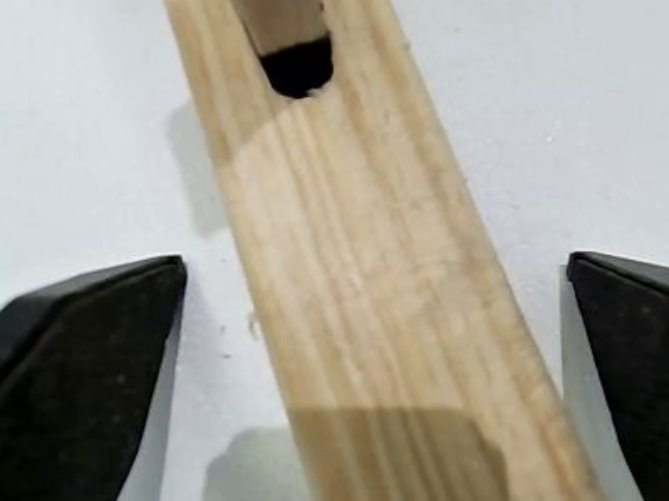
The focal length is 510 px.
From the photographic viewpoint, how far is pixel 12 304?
7.4 cm

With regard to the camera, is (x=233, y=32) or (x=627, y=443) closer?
(x=627, y=443)

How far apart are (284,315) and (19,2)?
0.345 feet

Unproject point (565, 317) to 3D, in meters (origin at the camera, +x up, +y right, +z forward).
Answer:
(-0.014, 0.047, 0.097)

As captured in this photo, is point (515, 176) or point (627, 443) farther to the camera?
point (515, 176)

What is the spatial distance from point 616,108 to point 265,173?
0.260 feet

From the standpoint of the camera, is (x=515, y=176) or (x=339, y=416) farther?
(x=515, y=176)

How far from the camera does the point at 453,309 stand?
0.08 m

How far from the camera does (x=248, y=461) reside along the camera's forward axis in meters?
0.10

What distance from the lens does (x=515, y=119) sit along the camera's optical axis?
10.9 centimetres

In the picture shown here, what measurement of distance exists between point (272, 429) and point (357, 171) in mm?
51

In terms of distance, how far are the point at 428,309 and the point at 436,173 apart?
23mm

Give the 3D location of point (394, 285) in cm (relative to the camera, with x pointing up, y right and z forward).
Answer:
(-0.6, 1.0, 8.2)

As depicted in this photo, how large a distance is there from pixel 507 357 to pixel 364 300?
0.02m

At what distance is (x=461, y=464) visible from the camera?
0.07 m

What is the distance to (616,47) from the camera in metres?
0.11

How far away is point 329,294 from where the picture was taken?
0.272 ft

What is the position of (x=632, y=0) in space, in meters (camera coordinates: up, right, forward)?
(0.061, 0.072, 0.115)

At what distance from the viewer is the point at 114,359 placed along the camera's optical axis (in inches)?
3.35

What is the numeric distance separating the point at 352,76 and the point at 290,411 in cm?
5.9

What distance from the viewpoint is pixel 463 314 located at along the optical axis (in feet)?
0.26
